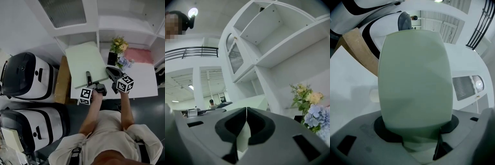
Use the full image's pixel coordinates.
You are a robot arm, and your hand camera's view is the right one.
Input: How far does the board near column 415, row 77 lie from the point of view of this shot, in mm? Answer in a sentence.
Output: Relative to the camera, the board near column 415, row 77 sits at a depth of 59mm.
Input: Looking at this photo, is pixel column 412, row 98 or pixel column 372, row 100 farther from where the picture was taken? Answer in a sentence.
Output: Between pixel column 412, row 98 and pixel column 372, row 100, the greater distance from the camera belongs to pixel column 372, row 100.
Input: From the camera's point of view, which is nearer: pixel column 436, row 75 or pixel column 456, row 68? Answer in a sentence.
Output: Weighing pixel column 436, row 75 against pixel column 456, row 68 for camera distance, the nearer is pixel column 436, row 75.
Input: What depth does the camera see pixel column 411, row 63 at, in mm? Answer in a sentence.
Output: Relative to the camera, pixel column 411, row 63 sits at a depth of 59mm.
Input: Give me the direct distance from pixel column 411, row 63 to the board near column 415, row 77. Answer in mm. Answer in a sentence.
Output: As the crow flies, pixel column 411, row 63 to the board near column 415, row 77 is 19mm.
